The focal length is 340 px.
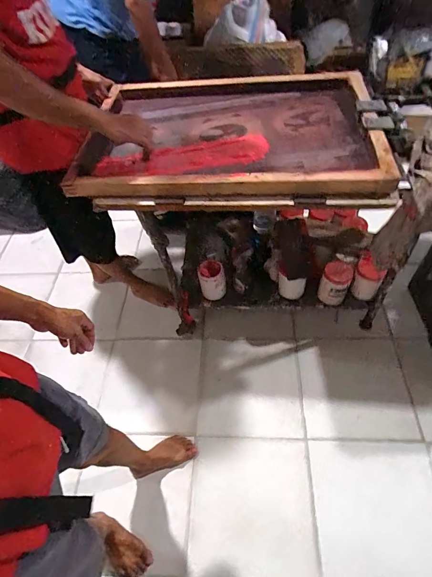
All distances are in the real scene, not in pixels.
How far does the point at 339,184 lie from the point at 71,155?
0.741 metres

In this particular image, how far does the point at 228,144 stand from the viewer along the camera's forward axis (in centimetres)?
102.8

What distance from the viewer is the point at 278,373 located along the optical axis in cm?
137.2

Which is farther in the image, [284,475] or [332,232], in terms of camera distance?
[332,232]

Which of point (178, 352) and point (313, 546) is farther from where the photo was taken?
point (178, 352)

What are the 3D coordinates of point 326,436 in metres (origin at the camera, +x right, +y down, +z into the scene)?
(0.400, 0.536, 1.213)

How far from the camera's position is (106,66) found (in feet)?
5.965

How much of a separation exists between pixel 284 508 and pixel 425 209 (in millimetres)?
1005

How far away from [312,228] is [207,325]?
59.9 centimetres

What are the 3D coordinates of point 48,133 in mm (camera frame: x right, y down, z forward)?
(-456, -421, 912)

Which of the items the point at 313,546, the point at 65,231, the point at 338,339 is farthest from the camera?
the point at 338,339

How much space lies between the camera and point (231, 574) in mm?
1001

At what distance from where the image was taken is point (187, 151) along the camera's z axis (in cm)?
102.1

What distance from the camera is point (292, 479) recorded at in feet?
3.718

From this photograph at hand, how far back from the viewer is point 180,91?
1.248 meters

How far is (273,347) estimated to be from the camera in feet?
4.743

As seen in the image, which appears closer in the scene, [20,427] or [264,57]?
[20,427]

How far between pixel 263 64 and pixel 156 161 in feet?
5.292

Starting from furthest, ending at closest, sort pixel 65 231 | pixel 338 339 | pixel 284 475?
pixel 338 339 > pixel 65 231 > pixel 284 475

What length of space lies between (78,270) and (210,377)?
3.243 ft

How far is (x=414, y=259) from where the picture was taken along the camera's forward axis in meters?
1.495

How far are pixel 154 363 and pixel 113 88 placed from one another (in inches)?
42.75

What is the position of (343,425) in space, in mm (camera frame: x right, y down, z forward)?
(466, 501, 1226)
